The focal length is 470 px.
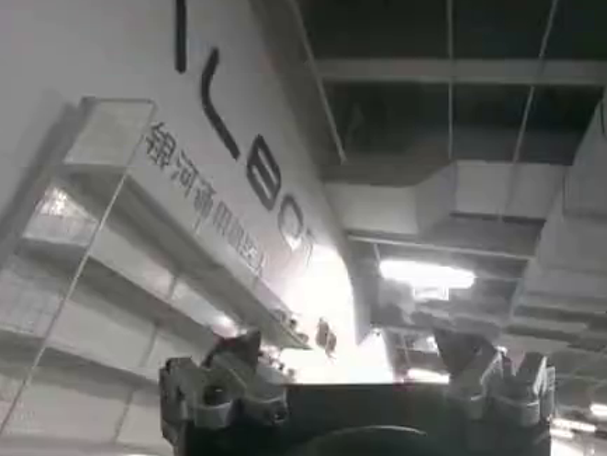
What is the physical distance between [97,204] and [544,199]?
4.782 m

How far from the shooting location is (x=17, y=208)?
173.3 cm

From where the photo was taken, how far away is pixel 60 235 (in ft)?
6.088

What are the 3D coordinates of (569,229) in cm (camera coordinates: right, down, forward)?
(274.6, 1.3, 460.9)

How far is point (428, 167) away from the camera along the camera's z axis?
510.6cm

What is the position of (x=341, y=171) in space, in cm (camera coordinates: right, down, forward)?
(45.1, -65.7, 545.7)

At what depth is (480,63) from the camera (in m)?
3.750

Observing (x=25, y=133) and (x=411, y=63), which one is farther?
(x=411, y=63)

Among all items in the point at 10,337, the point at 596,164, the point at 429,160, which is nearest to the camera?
the point at 10,337

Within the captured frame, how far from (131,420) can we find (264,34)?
279.7 cm

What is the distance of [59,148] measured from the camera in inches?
70.10

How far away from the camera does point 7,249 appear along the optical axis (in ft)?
5.315

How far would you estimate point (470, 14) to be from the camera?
396.6cm

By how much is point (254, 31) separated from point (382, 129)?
249.0 centimetres

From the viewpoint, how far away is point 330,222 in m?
5.897

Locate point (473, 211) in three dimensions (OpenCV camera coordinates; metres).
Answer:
(2.155, -0.214, 5.775)

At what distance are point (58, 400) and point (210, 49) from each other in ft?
6.853

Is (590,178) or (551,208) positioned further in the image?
(551,208)

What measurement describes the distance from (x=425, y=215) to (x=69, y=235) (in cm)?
446.8

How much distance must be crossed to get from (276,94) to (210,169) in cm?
123.4

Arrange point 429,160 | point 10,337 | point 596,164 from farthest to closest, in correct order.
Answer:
point 429,160 → point 596,164 → point 10,337

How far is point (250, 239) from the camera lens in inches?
145.62

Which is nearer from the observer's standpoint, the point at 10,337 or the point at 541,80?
the point at 10,337
